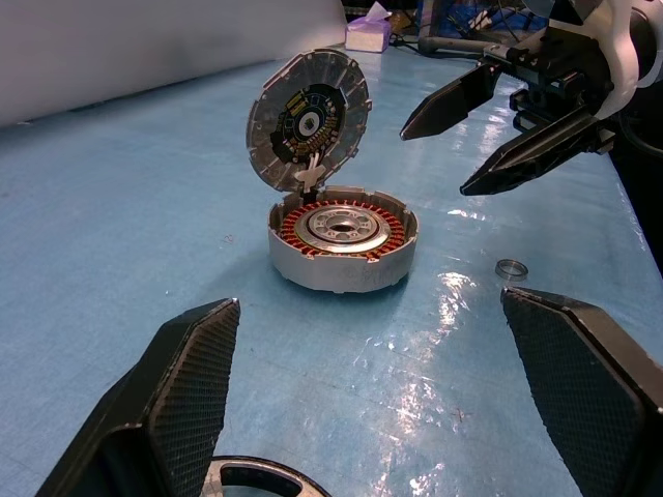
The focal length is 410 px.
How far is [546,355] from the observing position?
8.5cm

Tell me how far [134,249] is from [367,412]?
0.18 meters

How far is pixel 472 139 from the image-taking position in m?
0.47

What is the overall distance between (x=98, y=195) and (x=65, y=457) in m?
0.31

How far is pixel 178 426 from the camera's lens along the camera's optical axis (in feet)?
0.23

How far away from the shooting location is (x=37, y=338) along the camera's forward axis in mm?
195

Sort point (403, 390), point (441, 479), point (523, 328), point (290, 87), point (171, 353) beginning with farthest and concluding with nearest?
1. point (290, 87)
2. point (403, 390)
3. point (441, 479)
4. point (523, 328)
5. point (171, 353)

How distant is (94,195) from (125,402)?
1.019ft

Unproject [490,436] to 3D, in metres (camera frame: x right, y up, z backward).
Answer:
(0.064, -0.076, -0.167)

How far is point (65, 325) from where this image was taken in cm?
20.4

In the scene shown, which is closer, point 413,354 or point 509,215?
point 413,354

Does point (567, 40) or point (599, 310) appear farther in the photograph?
point (567, 40)

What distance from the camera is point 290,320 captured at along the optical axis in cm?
21.4

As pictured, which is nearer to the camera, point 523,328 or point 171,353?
point 171,353

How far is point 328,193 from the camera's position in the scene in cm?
27.8

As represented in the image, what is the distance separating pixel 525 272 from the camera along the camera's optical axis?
0.26 metres

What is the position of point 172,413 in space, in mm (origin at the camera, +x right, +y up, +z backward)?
(-26, -27, -67)

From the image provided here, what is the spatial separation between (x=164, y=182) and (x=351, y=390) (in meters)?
0.25

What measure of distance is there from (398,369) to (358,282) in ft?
0.17

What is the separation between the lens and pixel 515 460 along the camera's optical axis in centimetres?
15.9

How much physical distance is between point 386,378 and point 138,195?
0.818ft

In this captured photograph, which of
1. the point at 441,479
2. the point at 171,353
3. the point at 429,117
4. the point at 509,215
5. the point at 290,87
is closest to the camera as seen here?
the point at 171,353

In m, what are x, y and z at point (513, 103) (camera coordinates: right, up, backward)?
(0.113, 0.094, -0.255)
